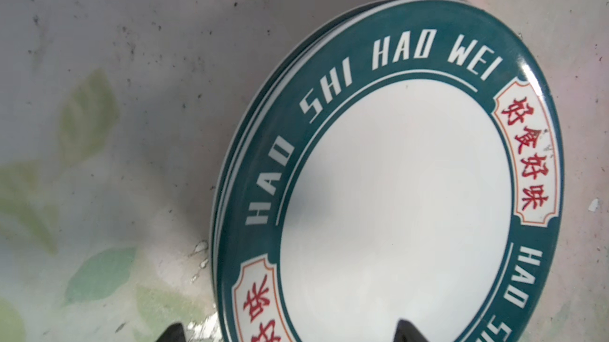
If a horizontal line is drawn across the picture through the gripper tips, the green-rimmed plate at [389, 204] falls above it.
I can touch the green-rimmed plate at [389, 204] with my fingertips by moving 2 inches right, 0 inches up and 2 inches forward.
